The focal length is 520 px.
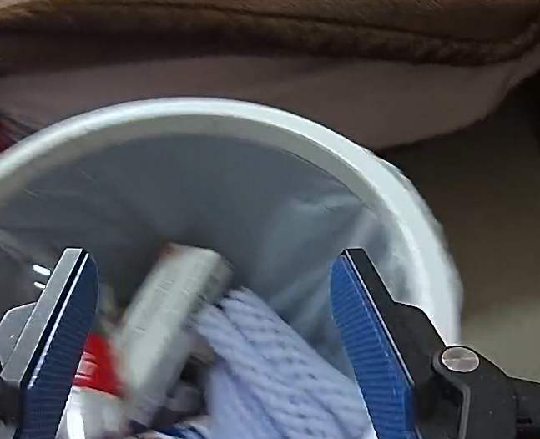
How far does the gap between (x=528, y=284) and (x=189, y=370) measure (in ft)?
2.117

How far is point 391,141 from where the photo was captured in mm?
634

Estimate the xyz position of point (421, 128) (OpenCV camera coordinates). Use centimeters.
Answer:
(19.3, -11.0, 62.8)

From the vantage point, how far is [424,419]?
0.075 m

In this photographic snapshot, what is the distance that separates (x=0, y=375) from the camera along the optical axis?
2.89 inches

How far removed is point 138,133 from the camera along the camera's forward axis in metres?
0.265

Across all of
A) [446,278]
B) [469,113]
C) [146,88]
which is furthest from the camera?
[469,113]

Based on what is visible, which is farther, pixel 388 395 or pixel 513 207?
pixel 513 207

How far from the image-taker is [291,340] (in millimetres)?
252

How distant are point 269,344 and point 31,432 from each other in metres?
0.187

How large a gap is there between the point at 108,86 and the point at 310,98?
210 millimetres

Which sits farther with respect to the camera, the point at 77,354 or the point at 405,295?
the point at 405,295

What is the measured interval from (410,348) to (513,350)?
696 millimetres

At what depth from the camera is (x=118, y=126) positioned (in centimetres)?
26.1

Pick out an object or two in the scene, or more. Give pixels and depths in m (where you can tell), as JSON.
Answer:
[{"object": "white trash bin", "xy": [153, 114], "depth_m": 0.261}, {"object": "pale blue foam net", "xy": [264, 382]}]

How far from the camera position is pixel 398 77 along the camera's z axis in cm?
54.3

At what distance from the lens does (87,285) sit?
0.352 feet

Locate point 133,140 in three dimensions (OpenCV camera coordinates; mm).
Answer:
(-73, -42, 266)
